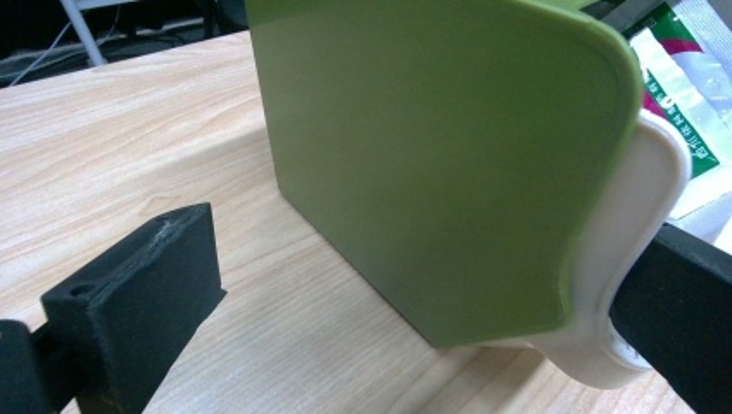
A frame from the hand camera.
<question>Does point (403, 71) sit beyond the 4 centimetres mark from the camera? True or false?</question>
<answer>True</answer>
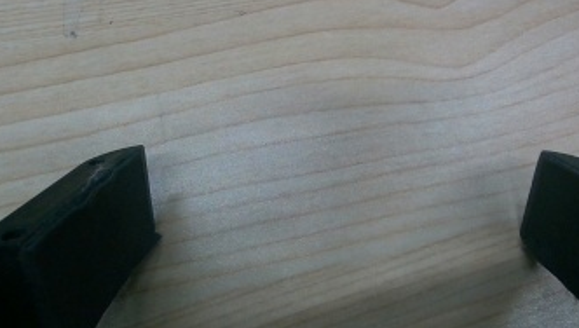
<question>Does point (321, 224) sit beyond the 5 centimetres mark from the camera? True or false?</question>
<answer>True</answer>
